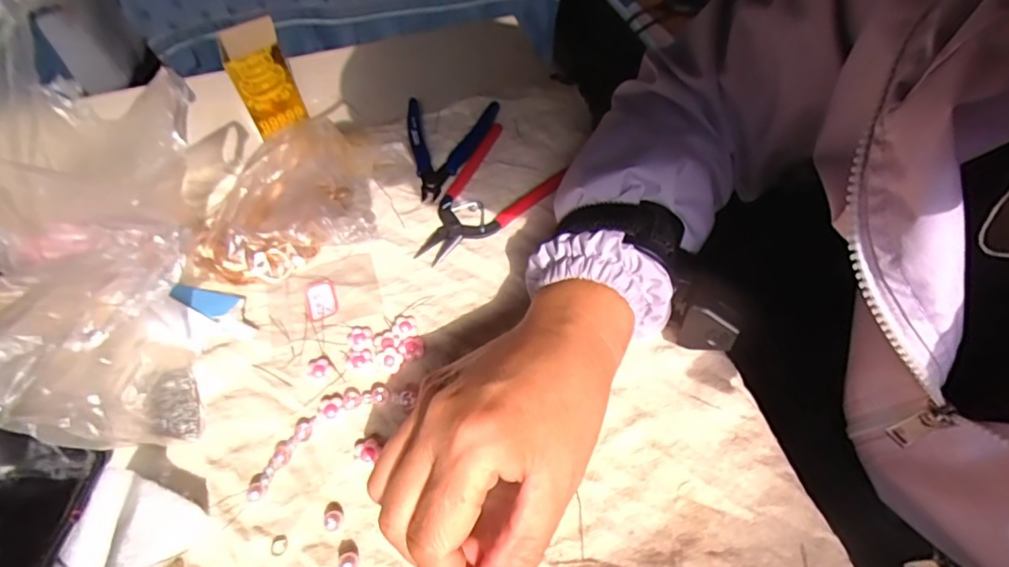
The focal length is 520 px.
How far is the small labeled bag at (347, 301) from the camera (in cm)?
34.3
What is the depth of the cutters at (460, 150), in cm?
42.2
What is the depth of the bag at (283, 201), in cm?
35.7
